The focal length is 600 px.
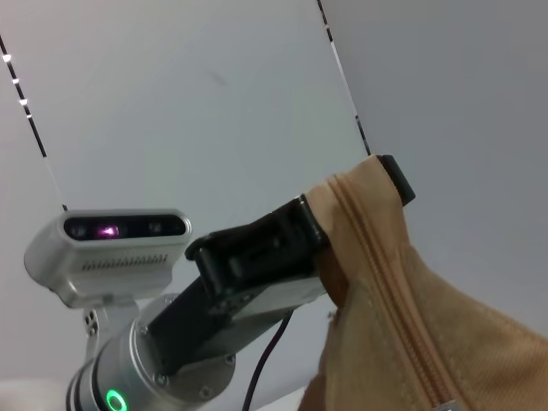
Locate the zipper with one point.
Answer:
(402, 327)

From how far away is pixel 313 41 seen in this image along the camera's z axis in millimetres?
794

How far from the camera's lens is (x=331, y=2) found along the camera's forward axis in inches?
30.85

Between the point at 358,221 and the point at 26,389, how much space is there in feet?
1.121

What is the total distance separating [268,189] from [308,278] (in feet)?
1.839

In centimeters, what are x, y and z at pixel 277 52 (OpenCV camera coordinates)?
(0.5, -20.0, 78.3)

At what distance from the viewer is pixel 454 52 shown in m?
0.636

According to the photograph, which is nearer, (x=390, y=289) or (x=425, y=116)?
(x=390, y=289)

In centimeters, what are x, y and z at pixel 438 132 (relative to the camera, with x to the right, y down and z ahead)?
(19.1, -8.4, 69.7)

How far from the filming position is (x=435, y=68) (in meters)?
0.666

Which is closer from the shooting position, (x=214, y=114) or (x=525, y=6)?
(x=525, y=6)

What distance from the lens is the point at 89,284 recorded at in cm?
35.8

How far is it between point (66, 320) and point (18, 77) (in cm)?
29.5

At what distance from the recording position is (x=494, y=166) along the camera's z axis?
64.4 cm

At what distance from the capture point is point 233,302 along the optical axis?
22.5 centimetres

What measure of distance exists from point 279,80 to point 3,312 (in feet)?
1.447

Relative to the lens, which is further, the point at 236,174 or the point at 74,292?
the point at 236,174

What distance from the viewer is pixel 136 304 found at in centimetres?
37.3
